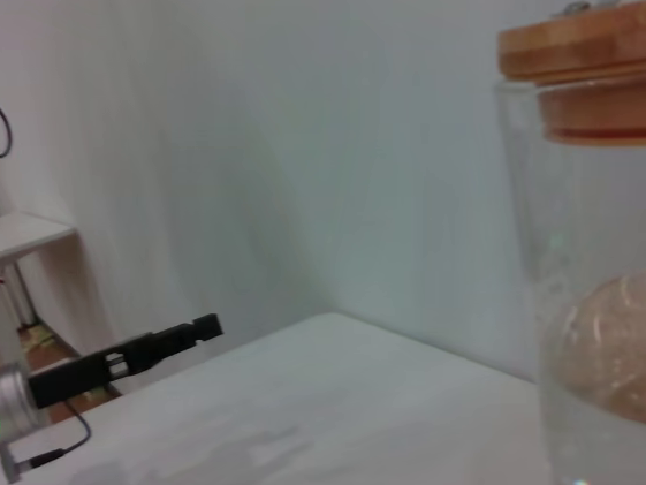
Depth of the wooden lid at (597,63) from the viewer?

~0.176 metres

Find the distance between the point at (42,353) and the wooden lid at (597,63).

~2.986 metres

am i right that the point at (348,277) is further from camera than the point at (111,225)
Yes or no?

No

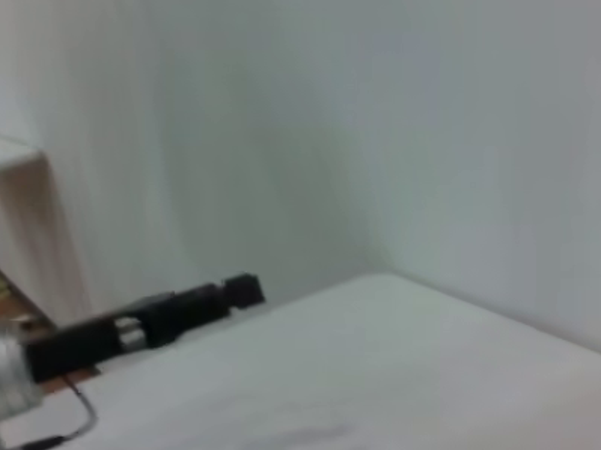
Depth of the point at (228,426) from the viewer?

~0.701 metres

Find the distance between the point at (82,262) and the point at (544,295).

~1.433 metres

am i right that the point at (341,366) is further from camera than the point at (82,262)
Yes or no?

No

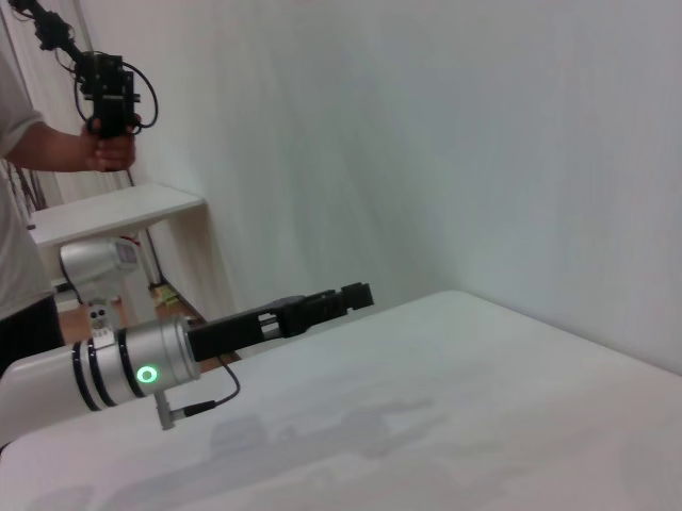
Depth of the person at (55,149) from the viewer?

~1.014 metres

Find the distance between the point at (65,252) and the person at (55,149).

~0.639 metres

am i right that the point at (52,335) is further from camera than the point at (476,56)
Yes or no?

Yes

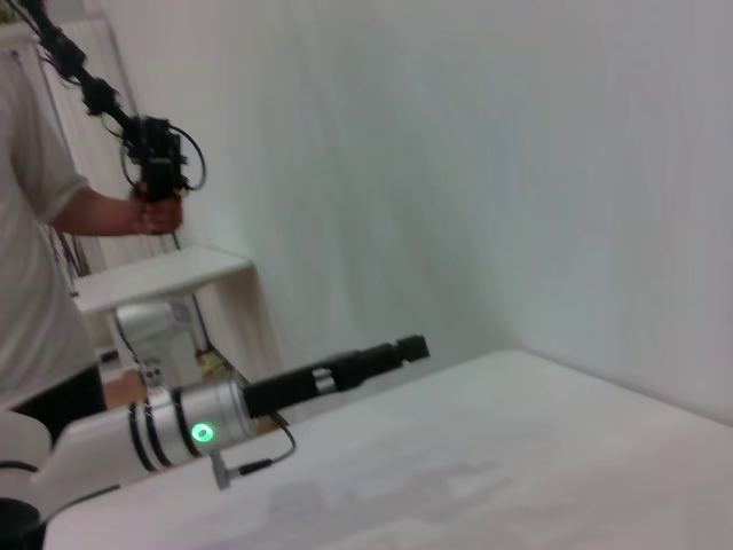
Depth of the point at (504,24) from the viewer?

~0.759 metres

Find the distance between the person at (40,309) and the point at (483,452).

~0.684 metres

am i right that the person at (40,309) is further from camera than the point at (594,45)
Yes or no?

Yes

